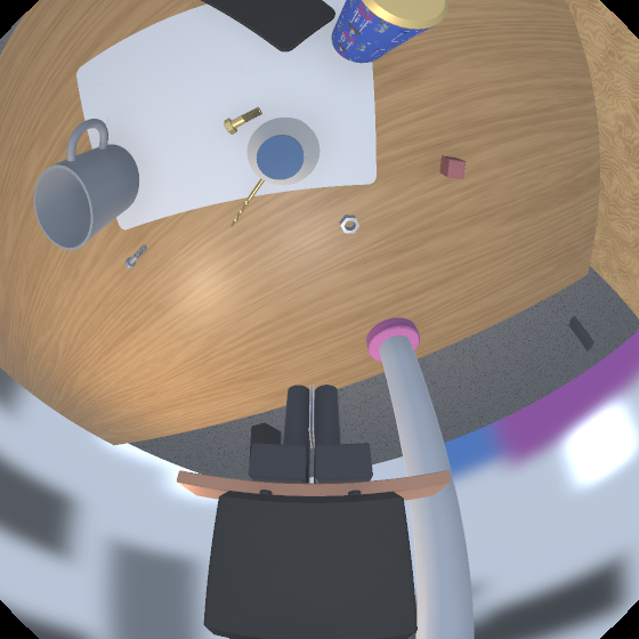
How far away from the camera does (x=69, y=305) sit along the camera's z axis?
0.332 metres

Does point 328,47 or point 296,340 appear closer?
point 328,47

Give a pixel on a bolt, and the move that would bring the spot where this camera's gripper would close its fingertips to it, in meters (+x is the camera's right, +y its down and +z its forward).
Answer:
[241,120], offset (-0.070, -0.229, 0.055)

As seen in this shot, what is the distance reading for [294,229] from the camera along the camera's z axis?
296mm

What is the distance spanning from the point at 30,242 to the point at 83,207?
194 mm

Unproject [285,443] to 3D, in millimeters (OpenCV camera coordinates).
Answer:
(-15, 54, 107)

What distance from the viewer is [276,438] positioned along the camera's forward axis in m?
2.569

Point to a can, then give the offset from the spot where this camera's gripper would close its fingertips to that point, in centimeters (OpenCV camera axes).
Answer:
[378, 37], offset (4.0, -21.8, -4.3)

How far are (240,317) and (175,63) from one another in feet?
1.143

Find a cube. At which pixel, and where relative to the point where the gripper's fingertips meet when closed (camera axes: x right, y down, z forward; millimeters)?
(452, 167), offset (146, -204, 88)

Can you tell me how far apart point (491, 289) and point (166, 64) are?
0.537 meters

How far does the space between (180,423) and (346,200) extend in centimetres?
71.3

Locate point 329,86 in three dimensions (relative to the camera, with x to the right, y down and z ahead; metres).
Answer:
(0.009, -0.224, 0.184)

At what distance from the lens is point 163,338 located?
40.4 centimetres

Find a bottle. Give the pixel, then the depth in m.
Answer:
[283, 151], 0.140 m

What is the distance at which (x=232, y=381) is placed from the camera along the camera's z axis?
0.500 m

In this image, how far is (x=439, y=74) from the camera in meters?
0.169

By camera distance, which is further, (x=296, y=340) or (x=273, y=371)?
(x=273, y=371)

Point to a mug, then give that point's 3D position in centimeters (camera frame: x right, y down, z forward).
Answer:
[100,183], at (-20.2, -12.6, 16.1)

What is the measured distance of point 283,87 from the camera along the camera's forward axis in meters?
0.182

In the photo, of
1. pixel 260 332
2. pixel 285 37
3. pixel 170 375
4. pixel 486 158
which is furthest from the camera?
pixel 170 375

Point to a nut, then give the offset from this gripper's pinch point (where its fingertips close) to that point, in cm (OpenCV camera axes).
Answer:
(353, 227), offset (4.2, -14.7, 15.5)

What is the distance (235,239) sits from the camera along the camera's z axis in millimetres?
297
